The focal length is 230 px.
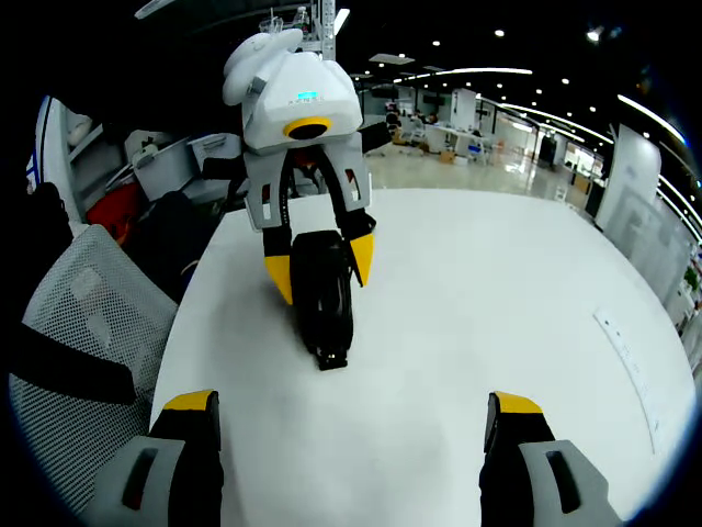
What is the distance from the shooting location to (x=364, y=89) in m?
3.798

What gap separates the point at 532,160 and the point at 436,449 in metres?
6.086

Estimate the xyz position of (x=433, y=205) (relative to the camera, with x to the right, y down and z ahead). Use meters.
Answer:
(0.162, -0.150, 0.434)

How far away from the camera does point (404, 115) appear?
3.950 meters

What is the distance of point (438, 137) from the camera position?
3481mm

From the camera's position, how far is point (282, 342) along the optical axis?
212mm

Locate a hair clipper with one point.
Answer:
(321, 291)

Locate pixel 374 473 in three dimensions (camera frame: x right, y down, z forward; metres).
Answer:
(0.015, 0.136, 0.122)

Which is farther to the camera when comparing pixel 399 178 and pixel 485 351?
pixel 399 178

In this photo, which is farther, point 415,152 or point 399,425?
point 415,152

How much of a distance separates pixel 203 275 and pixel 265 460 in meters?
0.271

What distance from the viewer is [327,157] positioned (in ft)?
0.529

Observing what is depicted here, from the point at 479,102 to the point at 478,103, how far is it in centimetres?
4.2

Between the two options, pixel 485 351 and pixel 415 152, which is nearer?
pixel 485 351

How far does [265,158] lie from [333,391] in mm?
190

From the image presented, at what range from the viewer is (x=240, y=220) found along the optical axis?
41.6 cm

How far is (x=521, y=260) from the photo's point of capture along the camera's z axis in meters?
0.293

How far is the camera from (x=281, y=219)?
0.169 metres
